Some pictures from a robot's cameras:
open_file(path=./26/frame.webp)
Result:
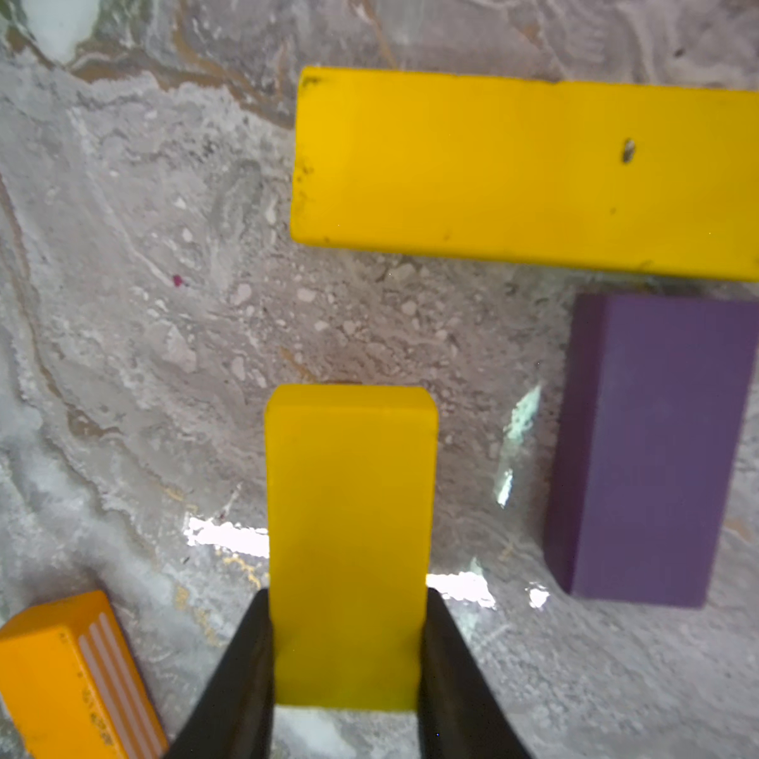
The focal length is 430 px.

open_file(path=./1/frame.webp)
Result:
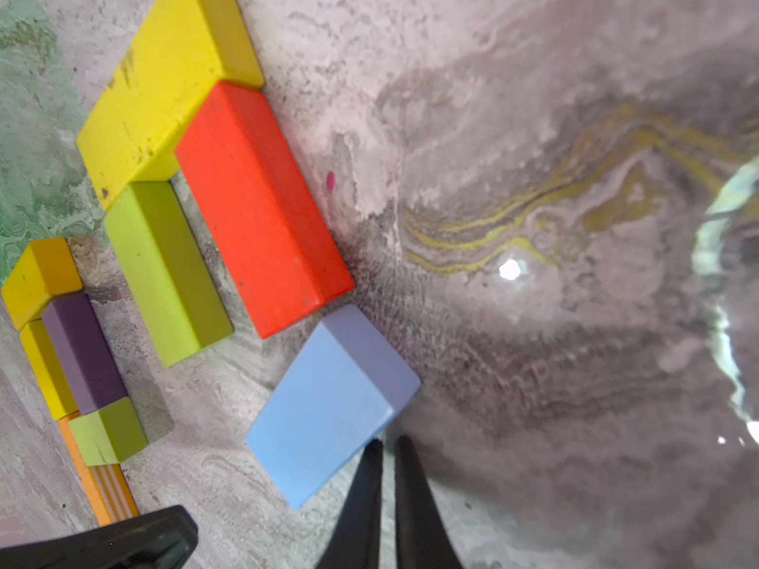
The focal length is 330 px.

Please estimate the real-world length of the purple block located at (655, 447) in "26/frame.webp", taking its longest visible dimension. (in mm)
59
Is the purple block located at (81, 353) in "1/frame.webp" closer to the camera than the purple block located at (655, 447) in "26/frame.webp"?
Nope
